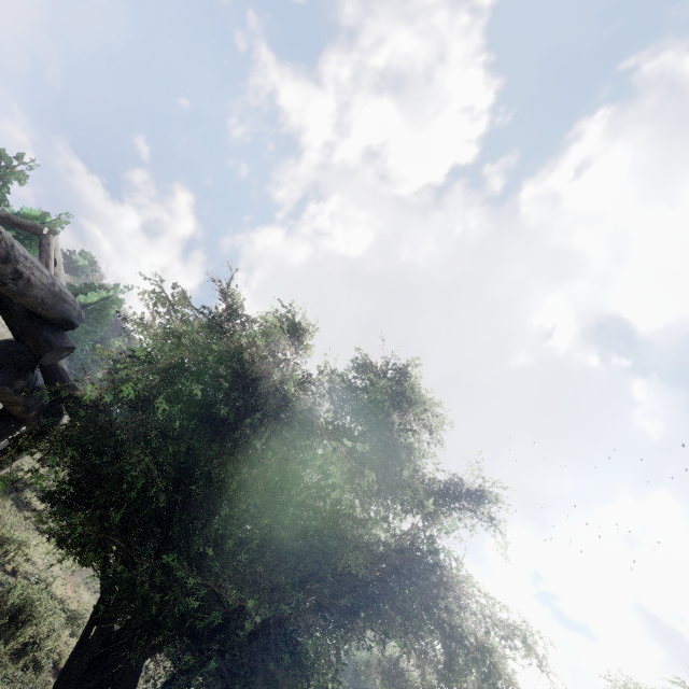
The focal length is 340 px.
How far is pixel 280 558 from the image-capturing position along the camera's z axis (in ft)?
11.7

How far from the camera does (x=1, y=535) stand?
11.4 m

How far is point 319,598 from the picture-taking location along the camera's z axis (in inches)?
141

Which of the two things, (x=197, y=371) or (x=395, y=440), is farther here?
(x=395, y=440)

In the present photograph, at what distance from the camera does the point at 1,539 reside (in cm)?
1139

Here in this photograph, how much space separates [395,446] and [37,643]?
1160 centimetres

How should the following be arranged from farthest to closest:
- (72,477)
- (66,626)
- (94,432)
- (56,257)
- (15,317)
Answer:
(56,257)
(66,626)
(72,477)
(15,317)
(94,432)

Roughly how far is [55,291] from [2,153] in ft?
107

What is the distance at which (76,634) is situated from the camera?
10617mm

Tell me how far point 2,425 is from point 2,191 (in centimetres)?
3079

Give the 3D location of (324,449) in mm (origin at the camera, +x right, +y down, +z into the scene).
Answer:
(-189, 996, 3270)

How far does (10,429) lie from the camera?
5.60 metres

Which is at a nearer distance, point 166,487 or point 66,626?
point 166,487

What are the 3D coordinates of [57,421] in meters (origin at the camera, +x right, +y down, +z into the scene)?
(-5.72, 1.53, 6.86)

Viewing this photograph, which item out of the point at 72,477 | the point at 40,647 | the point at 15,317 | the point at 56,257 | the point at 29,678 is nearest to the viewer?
the point at 15,317

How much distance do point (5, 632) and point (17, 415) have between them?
292 inches

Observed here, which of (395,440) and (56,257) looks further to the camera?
(56,257)

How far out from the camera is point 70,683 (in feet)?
14.2

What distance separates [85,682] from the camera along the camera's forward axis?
439 centimetres

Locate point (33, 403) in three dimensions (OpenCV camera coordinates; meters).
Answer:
(-4.69, 0.89, 5.21)

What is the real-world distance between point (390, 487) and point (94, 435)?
13.4 ft

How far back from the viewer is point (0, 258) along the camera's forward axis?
2.83 metres

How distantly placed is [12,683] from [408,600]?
10.2m
